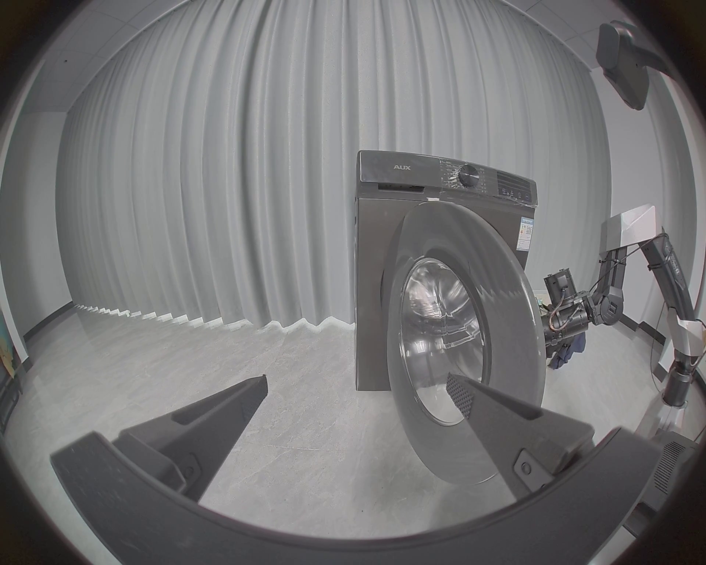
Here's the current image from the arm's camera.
pixel [275, 229] camera distance - 0.964 meters
depth reading for pixel [414, 170] - 0.427 meters
pixel [323, 305] distance to camera - 1.169 meters
closest between pixel [419, 175] and pixel [339, 221] - pixel [419, 175]
pixel [297, 210] camera distance - 0.951 meters
distance from pixel [367, 147] to pixel [414, 170] - 0.593 meters
camera depth of pixel [367, 147] - 0.853 meters
